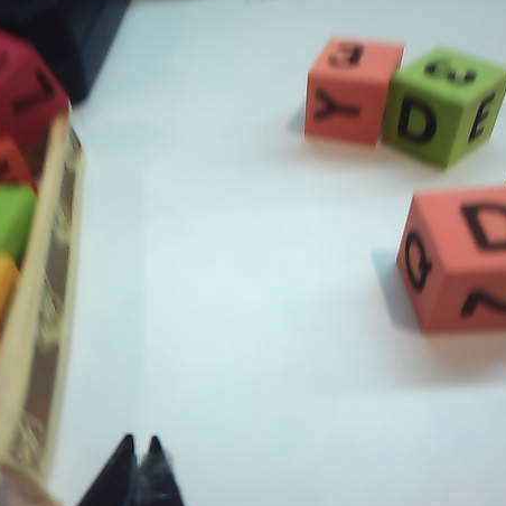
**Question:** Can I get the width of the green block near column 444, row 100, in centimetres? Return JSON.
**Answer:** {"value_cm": 7.2}

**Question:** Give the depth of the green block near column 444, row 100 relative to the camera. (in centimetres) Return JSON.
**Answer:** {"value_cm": 29.9}

